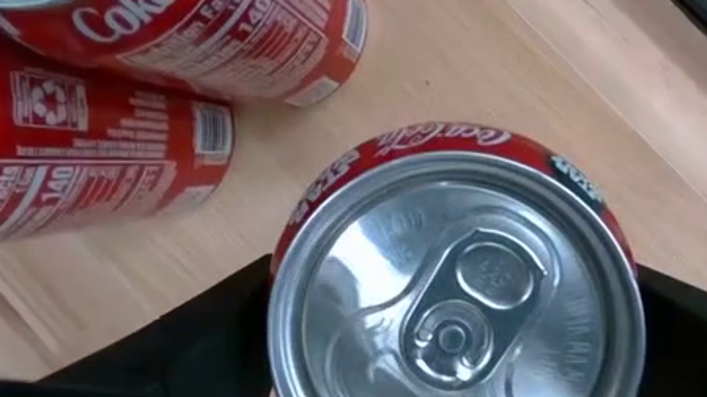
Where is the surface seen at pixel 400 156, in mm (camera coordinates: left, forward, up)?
(-7, 78, 6)

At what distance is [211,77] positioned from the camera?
5.02 inches

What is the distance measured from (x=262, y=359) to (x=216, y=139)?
0.116 m

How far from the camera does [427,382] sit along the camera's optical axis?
0.078 m

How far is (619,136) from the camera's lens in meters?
0.175

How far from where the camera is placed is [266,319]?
86mm

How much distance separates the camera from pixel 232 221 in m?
0.214

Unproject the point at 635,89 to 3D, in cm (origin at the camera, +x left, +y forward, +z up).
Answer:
(-17.5, 29.9, 6.8)

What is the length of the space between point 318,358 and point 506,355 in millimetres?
29

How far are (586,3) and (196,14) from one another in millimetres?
283

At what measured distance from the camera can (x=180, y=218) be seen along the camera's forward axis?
219mm

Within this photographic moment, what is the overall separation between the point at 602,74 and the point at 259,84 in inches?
9.67

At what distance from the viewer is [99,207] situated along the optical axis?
14.8cm

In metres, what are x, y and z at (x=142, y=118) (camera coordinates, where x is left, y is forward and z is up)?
(0.059, 0.149, 0.022)

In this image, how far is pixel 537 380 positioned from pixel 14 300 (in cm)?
45.7

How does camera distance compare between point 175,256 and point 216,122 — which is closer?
point 216,122

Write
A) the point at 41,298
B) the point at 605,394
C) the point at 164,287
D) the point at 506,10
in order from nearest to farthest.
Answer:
the point at 605,394 < the point at 506,10 < the point at 164,287 < the point at 41,298

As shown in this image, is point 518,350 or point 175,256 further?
point 175,256

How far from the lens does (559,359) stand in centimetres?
7.5

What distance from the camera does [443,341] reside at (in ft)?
0.254

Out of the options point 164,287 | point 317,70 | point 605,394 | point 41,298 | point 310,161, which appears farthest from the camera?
point 41,298

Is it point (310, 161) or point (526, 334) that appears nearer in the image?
point (526, 334)
